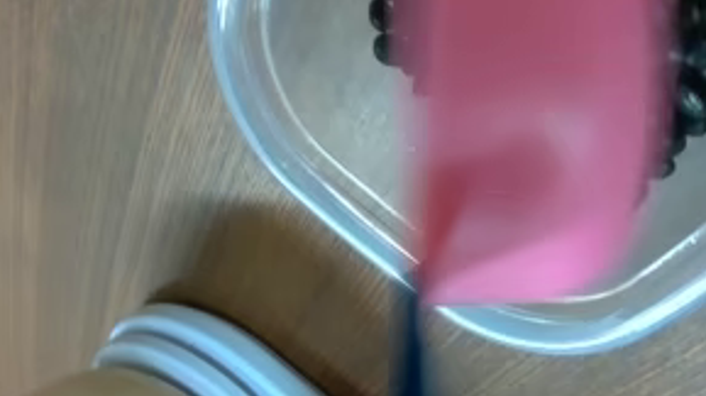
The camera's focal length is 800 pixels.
Q: What's the depth of the spot at pixel (296, 341) in this frame? Reply in plain English.
A: The photo places the spot at pixel (296, 341) at a depth of 36 cm.
Q: Which of the two, the spot at pixel (357, 1) or the spot at pixel (1, 35), is further from the camera? Reply in plain English.
A: For the spot at pixel (357, 1) versus the spot at pixel (1, 35), the deeper object is the spot at pixel (1, 35).
Q: Which has the larger depth value, the spot at pixel (401, 155) or the spot at pixel (250, 355)? Reply in plain English.
A: Of the spot at pixel (401, 155) and the spot at pixel (250, 355), the camera is farther from the spot at pixel (250, 355).
Q: What's the camera's distance to the spot at pixel (120, 162)? Reply in plain English.
A: The range from the camera to the spot at pixel (120, 162) is 36 cm.
Q: Give me the depth of the spot at pixel (64, 201). Reply in plain English.
A: Relative to the camera, the spot at pixel (64, 201) sits at a depth of 41 cm.
